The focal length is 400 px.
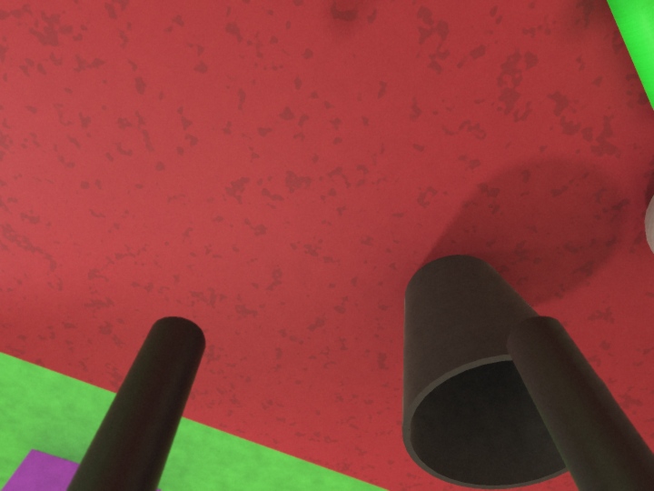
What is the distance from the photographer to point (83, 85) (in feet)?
0.64

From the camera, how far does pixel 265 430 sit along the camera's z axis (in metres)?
0.31

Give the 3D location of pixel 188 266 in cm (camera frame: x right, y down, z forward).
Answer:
(-8.3, 1.3, 24.1)

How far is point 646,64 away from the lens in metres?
0.17

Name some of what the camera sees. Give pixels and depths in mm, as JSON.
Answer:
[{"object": "cup", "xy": [477, 404], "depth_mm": 213}]

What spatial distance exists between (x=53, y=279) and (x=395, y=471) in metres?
0.29

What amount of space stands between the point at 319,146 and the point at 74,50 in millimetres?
121

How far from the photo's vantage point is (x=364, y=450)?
0.32m

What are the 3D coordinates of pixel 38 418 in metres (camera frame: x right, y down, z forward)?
(-1.130, 0.678, 1.574)

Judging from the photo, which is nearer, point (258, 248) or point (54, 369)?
point (258, 248)

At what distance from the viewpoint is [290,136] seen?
20.1 centimetres

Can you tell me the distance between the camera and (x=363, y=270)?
0.24m

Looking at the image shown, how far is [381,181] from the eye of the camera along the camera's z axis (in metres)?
0.21

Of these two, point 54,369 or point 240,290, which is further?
point 54,369

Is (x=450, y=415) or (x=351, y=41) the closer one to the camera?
(x=351, y=41)

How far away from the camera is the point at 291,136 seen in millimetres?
201

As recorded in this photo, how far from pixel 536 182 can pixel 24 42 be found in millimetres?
255

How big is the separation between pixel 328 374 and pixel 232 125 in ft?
0.57
